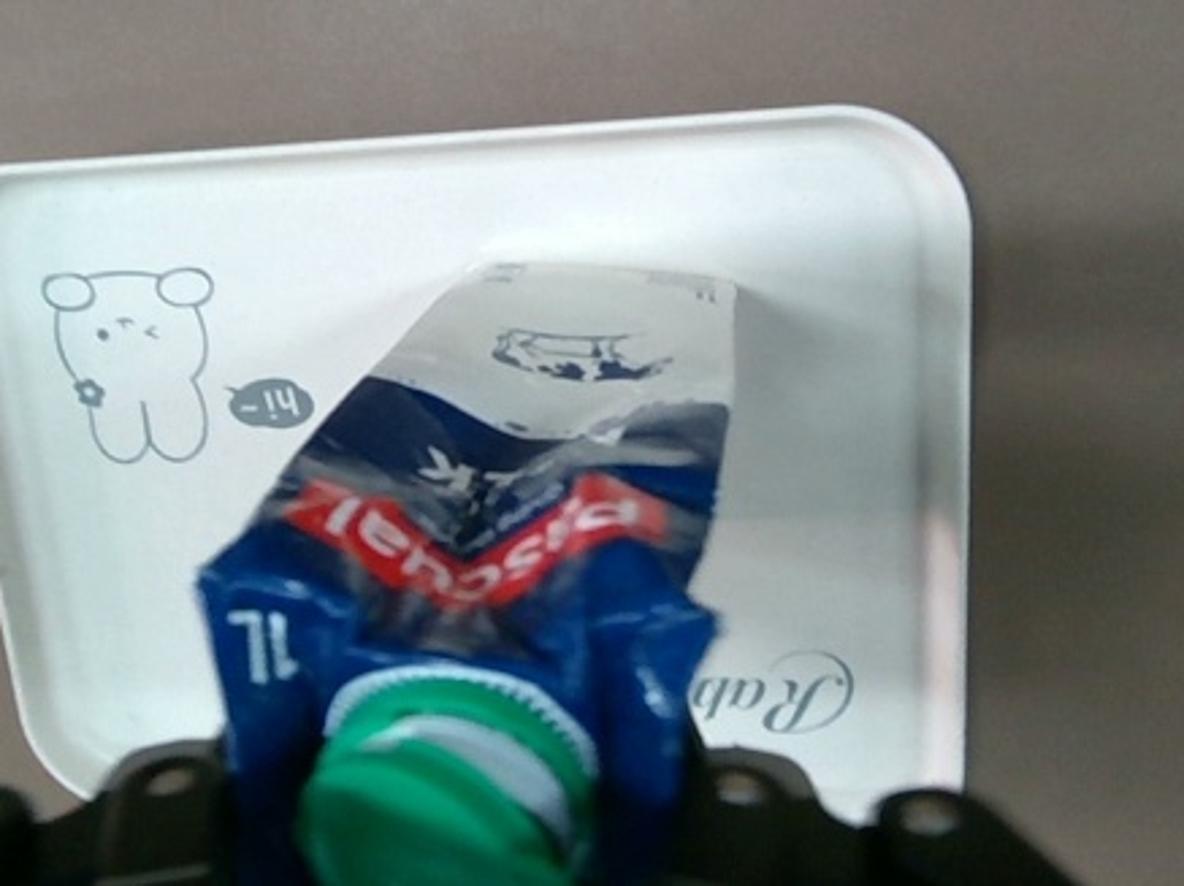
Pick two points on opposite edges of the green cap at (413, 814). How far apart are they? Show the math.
Physical span: about 3.0 cm
Opposite edges: (299, 814), (589, 814)
Span in the image = 589 - 299 = 290 px
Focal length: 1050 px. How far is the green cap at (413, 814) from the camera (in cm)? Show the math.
Distance from the camera = focal length * physical span / span in the image = 1050 * 3.0 / 290 = 10.9 cm
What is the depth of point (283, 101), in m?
0.309
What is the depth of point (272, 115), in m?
0.310
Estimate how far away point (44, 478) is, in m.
0.356
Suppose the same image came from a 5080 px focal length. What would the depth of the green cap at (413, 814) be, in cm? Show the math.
Distance from the camera = focal length * physical span / span in the image = 5080 * 3.0 / 290 = 52.6 cm
